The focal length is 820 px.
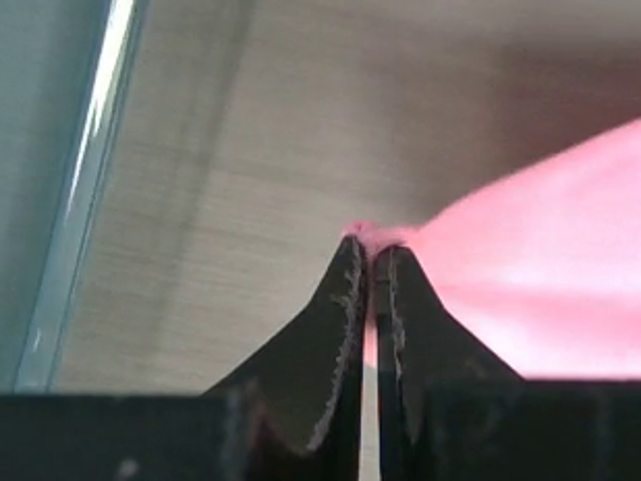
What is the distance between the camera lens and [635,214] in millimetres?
261

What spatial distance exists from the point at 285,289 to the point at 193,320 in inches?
1.57

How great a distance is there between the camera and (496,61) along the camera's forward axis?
0.305 metres

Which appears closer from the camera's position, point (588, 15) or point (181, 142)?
point (588, 15)

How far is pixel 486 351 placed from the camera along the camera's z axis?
91 millimetres

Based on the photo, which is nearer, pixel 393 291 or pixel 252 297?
pixel 393 291

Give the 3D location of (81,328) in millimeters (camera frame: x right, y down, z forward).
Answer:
(-97, 35, 348)

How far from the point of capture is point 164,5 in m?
0.303

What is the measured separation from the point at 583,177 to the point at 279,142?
12.0 cm

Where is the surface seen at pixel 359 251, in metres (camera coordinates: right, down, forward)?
(0.007, 0.002, 0.139)

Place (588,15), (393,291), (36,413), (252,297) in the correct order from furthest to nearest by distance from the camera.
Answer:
(252,297) → (588,15) → (393,291) → (36,413)

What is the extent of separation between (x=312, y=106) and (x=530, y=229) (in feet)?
0.333

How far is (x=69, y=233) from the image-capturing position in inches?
13.15

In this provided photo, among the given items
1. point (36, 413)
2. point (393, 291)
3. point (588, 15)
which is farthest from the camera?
point (588, 15)

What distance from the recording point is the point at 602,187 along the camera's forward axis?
0.843ft

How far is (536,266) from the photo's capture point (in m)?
0.261

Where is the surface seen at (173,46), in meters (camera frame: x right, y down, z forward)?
(-0.055, -0.073, 0.308)

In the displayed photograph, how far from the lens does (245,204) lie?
1.075 feet

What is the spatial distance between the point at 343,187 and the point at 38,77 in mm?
123

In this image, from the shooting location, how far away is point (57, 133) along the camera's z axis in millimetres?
320

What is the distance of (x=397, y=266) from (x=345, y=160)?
19.6 cm

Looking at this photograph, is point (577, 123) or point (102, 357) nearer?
point (577, 123)

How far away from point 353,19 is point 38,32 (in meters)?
0.118
